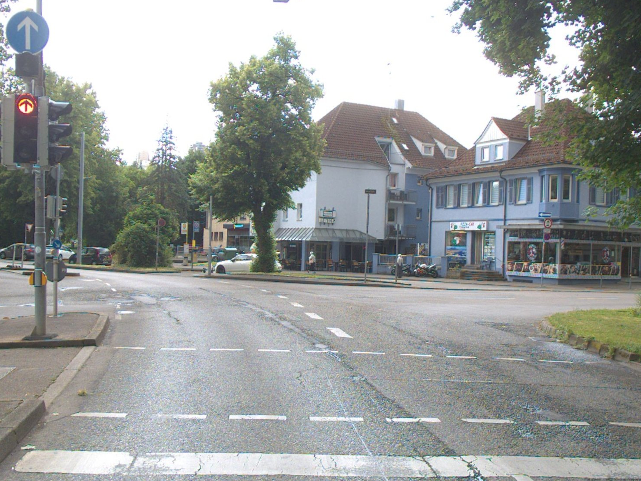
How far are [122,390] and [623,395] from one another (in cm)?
549

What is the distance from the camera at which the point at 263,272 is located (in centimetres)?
3854

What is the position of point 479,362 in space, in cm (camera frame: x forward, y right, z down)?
(988, 223, 163)

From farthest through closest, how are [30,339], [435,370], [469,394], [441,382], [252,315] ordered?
1. [252,315]
2. [30,339]
3. [435,370]
4. [441,382]
5. [469,394]

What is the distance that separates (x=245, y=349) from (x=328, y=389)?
3096 millimetres

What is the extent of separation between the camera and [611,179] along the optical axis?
15669 millimetres

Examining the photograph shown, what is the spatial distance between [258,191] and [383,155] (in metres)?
24.9

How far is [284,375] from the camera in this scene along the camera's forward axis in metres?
8.18

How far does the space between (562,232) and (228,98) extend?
72.9ft

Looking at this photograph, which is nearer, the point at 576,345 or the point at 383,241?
the point at 576,345

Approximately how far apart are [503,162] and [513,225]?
16.7 ft

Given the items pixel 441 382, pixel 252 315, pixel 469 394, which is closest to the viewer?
pixel 469 394

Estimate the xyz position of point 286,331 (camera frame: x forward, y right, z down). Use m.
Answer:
(12.77, -0.62, 1.57)

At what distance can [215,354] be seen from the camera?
9.70 meters

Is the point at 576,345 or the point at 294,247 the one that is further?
the point at 294,247

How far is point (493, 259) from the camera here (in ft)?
161

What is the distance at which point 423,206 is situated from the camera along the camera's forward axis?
203 feet

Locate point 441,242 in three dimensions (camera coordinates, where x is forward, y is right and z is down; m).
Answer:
(53.93, 9.28, 0.19)

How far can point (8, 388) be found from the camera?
7.13 m

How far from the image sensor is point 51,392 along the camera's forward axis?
270 inches

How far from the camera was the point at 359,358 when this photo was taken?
9.86m

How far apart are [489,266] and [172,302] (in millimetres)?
34329
